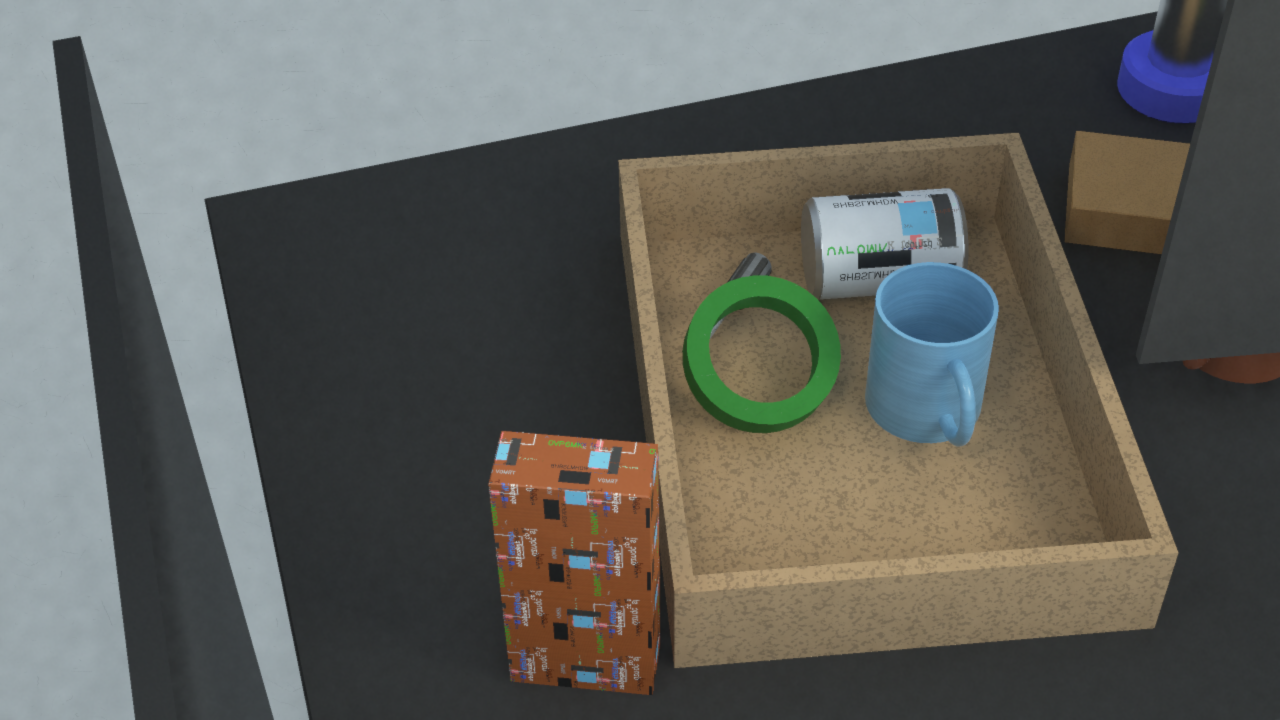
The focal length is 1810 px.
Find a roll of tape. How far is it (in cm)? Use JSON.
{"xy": [789, 307], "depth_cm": 124.7}
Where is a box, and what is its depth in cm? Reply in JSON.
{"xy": [578, 560], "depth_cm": 100.8}
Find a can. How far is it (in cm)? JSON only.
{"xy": [878, 238], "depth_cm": 128.0}
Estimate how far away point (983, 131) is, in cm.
147.1
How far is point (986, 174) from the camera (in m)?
1.360
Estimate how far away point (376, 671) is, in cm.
110.9
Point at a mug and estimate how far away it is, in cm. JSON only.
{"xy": [930, 373], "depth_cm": 118.2}
